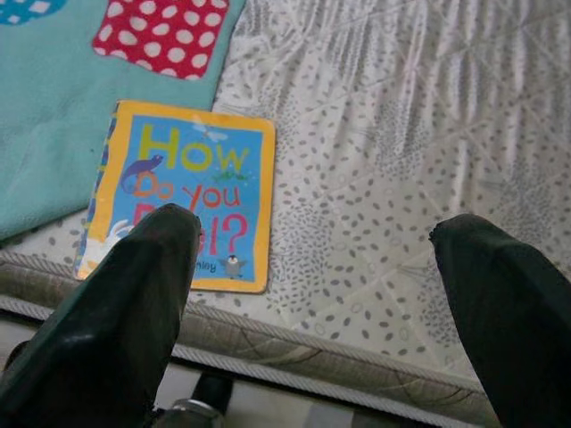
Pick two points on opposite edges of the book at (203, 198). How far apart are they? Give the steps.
True size ≈ 17.3 cm
Edges: (94, 189), (272, 204)
Size in pixels = √((272 − 94)² + (204 − 189)²) = 179 px
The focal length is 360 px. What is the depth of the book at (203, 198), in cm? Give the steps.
Depth = focal length × true size / size in pixels = 360 × 17.3 / 179 = 34.8 cm
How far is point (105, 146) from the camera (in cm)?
36.5
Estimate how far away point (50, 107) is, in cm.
37.4
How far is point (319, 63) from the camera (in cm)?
44.9
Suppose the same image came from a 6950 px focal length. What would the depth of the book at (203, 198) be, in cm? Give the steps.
Depth = focal length × true size / size in pixels = 6950 × 17.3 / 179 = 671.7 cm
